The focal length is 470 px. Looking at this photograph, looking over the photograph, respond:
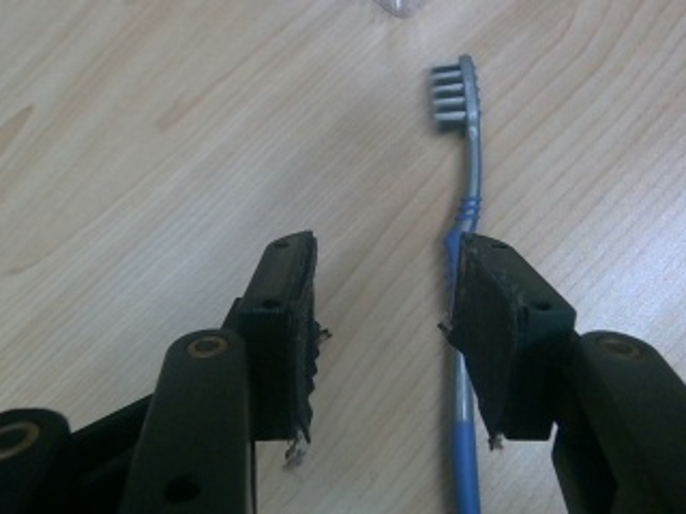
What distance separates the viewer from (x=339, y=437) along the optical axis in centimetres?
17.7

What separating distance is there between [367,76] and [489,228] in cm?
8.0

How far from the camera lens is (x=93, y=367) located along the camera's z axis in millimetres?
193

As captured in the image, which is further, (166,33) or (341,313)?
(166,33)

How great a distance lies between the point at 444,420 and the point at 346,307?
0.184ft

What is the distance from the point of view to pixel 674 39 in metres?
0.178

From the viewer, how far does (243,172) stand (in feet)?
0.636

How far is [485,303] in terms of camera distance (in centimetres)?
8.9

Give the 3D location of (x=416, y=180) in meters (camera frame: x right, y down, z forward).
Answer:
(0.029, -0.030, 0.184)

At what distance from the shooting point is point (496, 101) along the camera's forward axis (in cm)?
18.4

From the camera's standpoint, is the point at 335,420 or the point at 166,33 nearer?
the point at 335,420

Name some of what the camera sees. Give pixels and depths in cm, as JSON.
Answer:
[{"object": "toothbrush", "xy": [468, 193], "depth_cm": 17.6}]

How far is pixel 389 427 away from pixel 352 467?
0.068 ft

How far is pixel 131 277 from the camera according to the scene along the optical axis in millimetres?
195

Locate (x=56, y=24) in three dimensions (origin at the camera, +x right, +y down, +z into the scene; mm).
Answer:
(-132, -107, 213)

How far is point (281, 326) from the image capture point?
0.252ft

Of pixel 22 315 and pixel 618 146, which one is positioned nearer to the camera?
pixel 618 146

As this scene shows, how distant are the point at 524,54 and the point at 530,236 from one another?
0.074 metres
